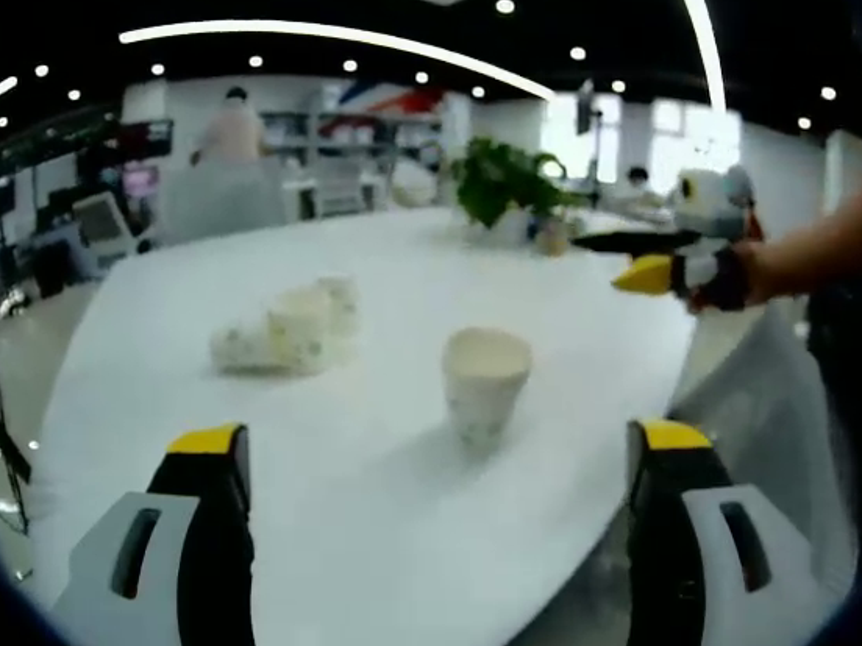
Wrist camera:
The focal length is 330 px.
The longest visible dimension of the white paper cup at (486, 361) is 9 centimetres.
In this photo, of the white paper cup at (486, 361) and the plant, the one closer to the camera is the white paper cup.
